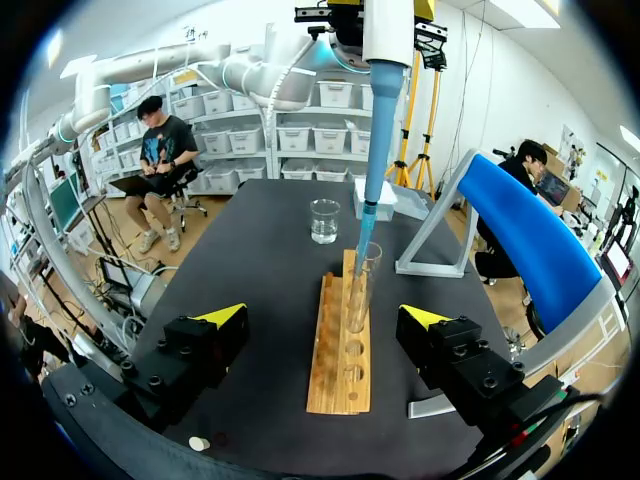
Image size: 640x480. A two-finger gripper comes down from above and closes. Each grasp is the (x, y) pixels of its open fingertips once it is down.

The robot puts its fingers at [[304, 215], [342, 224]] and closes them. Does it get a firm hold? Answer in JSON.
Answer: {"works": true}

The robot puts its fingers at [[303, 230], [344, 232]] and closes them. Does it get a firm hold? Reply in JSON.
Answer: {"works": false, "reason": "slips"}

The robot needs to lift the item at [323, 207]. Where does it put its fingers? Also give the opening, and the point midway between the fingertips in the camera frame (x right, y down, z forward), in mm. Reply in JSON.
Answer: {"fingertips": [[305, 217], [343, 218]], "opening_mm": 84, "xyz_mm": [1, -33, 465]}

